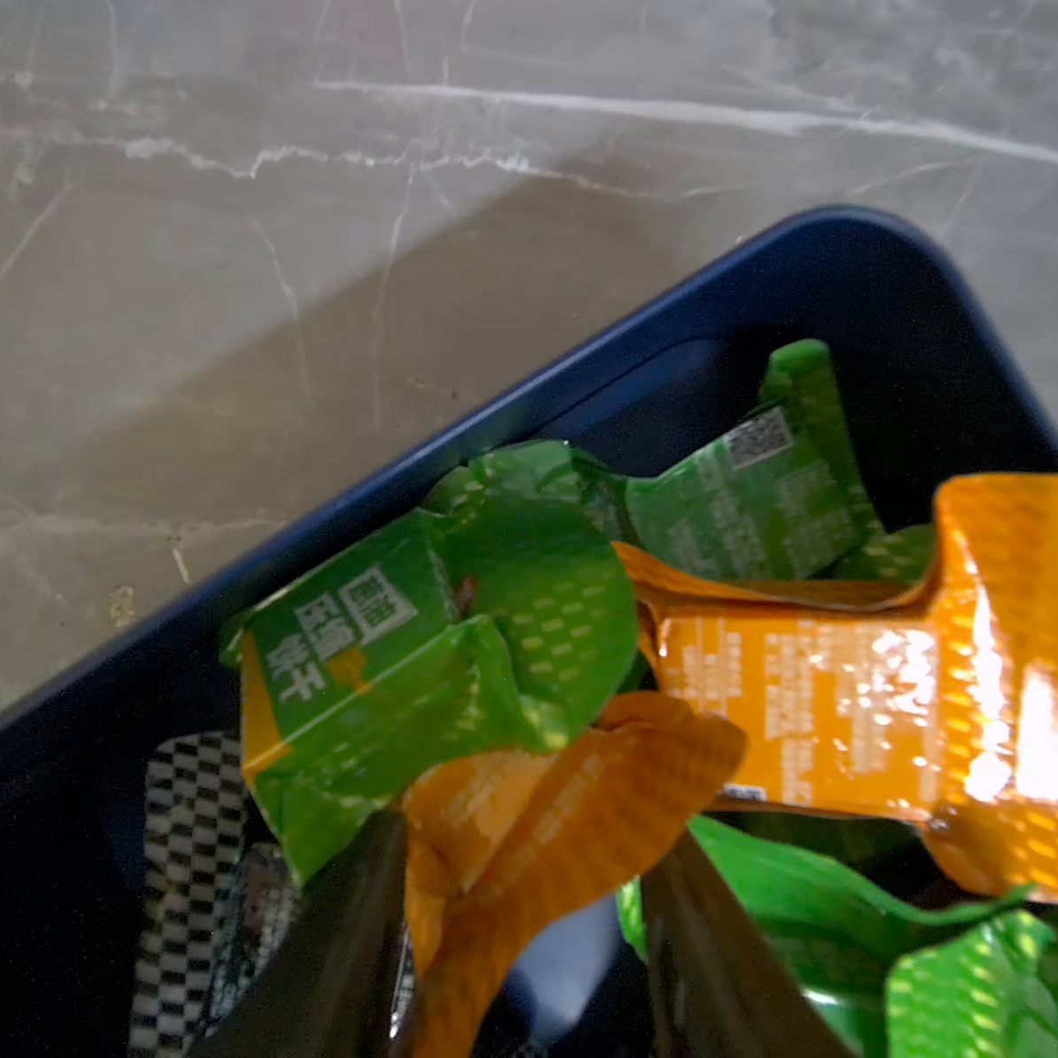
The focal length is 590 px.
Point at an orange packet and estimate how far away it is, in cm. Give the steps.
Position in the image: (580, 778)
Endpoints: (446, 764), (588, 905)
Size in pixels = sqrt((588 - 446)^2 + (905 - 764)^2) = 200 px
True size ≈ 2.8 cm
Depth = focal length * true size / size in pixels = 590 * 2.8 / 200 = 8.3 cm
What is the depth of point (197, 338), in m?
0.142
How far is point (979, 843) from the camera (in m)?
0.094
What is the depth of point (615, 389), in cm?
14.2
